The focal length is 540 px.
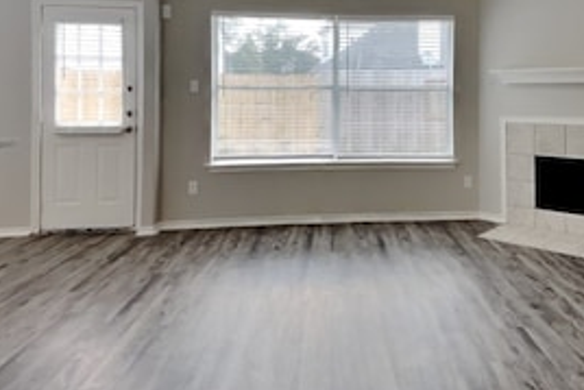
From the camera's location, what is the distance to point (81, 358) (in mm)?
3027

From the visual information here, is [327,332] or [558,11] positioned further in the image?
[558,11]

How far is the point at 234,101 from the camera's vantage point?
535 cm

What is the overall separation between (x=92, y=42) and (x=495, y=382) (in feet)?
14.2

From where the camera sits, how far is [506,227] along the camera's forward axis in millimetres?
4775

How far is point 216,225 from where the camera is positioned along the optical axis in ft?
17.9

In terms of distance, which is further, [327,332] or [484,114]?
[484,114]

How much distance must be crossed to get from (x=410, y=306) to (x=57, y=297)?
215 cm

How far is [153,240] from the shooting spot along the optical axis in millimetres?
5128

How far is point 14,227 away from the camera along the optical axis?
5.38 m

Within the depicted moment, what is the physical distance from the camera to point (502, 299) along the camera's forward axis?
3.25 metres

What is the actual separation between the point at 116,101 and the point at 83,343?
2587 mm

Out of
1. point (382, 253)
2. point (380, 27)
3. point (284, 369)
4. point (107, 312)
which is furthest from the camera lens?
point (380, 27)

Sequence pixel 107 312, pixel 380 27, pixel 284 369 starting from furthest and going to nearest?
pixel 380 27 → pixel 107 312 → pixel 284 369

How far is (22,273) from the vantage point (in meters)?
4.41

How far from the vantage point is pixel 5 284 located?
419 centimetres

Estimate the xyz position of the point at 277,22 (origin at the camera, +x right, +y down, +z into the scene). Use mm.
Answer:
(-114, -1676, 5205)

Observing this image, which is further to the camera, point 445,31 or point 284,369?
point 445,31

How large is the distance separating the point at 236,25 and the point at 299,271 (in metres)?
2.50

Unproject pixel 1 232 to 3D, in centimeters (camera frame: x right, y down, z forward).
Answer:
(-234, 23, 538)

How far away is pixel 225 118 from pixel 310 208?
3.85 ft

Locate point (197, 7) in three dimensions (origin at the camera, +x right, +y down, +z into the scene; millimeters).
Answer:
(-836, -1752, 5105)

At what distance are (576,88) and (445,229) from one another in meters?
1.72
